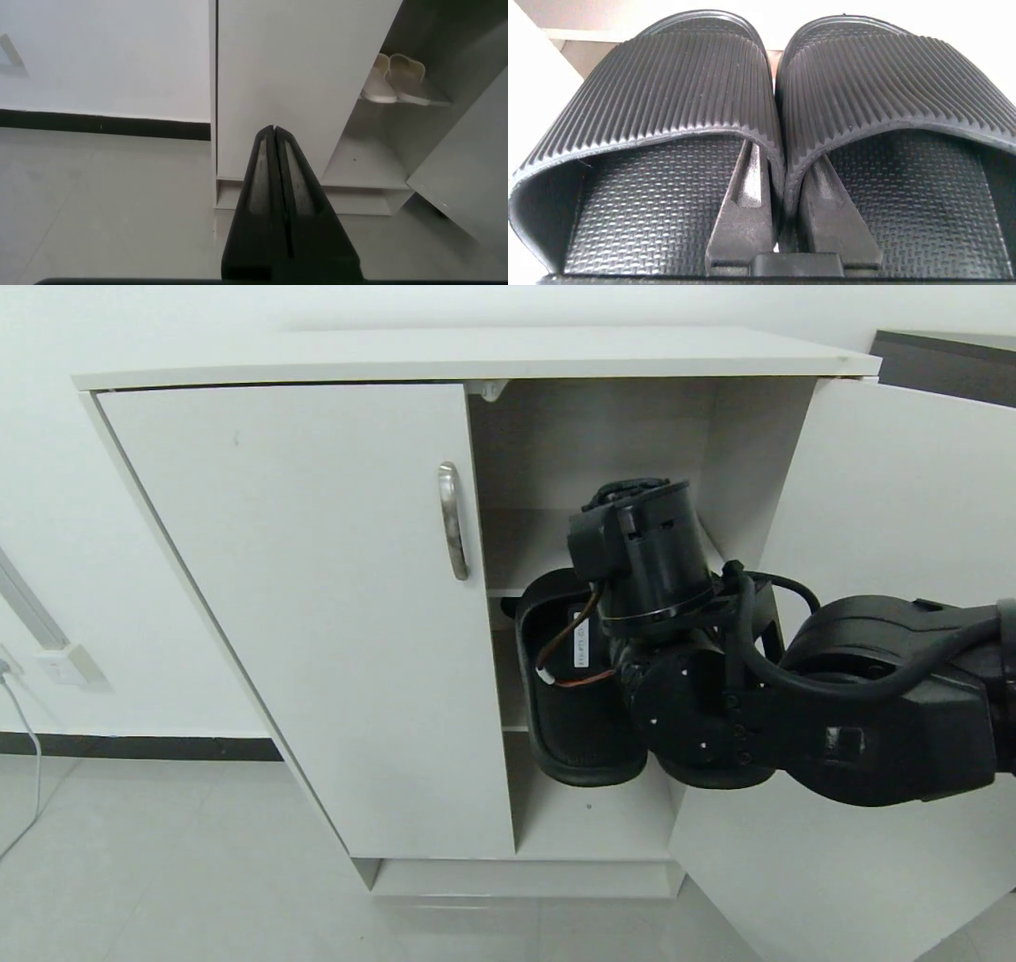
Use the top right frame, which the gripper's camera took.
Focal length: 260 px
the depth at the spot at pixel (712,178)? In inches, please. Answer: Approx. 5.2 in
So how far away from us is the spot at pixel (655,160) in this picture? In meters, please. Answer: Approx. 0.132 m
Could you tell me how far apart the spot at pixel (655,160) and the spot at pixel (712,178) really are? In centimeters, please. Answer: Approx. 3.1 cm
